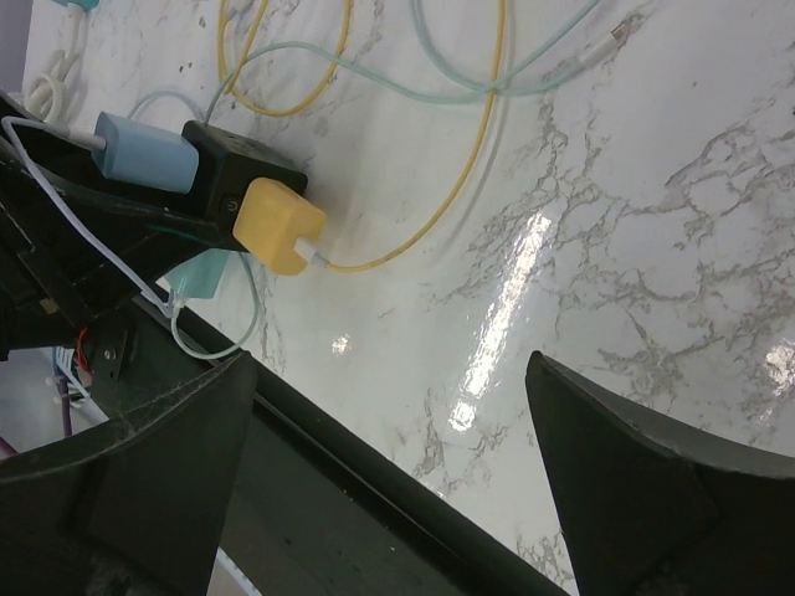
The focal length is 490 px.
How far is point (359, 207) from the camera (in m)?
0.294
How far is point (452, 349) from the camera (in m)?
0.261
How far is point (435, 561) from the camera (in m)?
0.270
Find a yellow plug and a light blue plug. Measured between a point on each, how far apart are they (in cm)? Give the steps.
Yellow plug: at (277, 216), depth ≈ 27.1 cm
Light blue plug: at (142, 154), depth ≈ 24.9 cm
Offset in the image plane ≈ 7.1 cm
Depth offset = 27.1 - 24.9 = 2.2 cm
Straight-line distance = sqrt(offset in the image plane^2 + depth offset^2) = sqrt(7.1^2 + 2.2^2) = 7.4 cm
